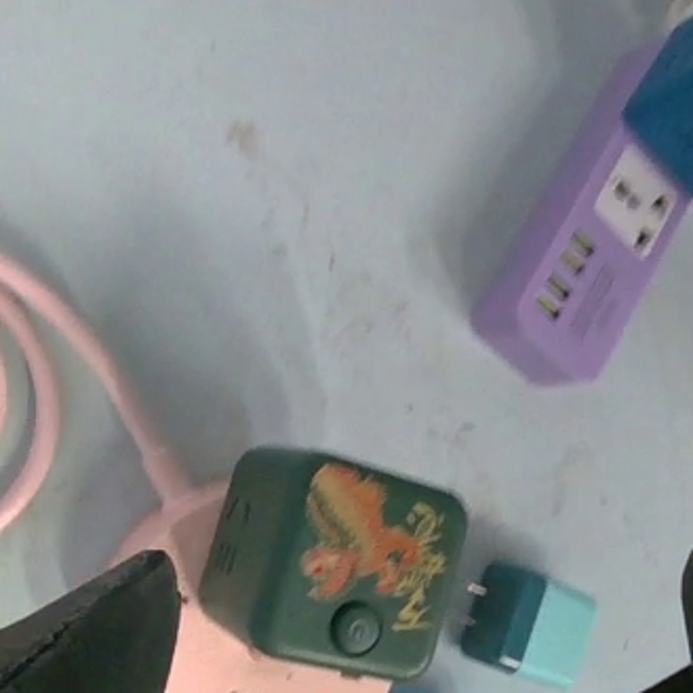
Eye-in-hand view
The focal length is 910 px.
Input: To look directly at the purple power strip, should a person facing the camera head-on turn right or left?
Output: left
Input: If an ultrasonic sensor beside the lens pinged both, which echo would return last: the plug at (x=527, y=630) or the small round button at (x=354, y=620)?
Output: the plug
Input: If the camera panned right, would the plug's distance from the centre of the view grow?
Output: no
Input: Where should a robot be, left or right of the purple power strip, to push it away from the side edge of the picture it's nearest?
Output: right
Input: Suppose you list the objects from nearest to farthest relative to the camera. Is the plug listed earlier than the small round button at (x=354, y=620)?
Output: no
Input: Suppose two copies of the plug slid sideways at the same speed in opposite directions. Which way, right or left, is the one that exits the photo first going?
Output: right
